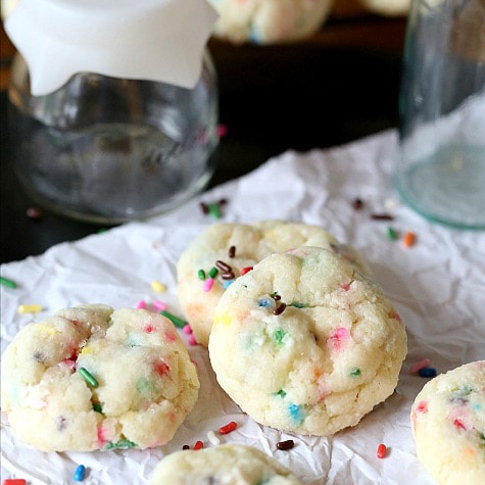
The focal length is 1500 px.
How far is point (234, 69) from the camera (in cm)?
55.4
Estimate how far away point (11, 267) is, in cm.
46.4
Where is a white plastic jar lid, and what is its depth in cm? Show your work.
Pixel: (111, 7)
Edge pixels: (15, 7), (213, 9)
Span in the image = sqrt((213 - 15)**2 + (9 - 7)**2) = 198 px
Actual span ~ 6.0 cm
Distance = focal length * actual span / span in the image = 1500 * 6.0 / 198 = 45.5 cm
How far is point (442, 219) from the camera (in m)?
0.496
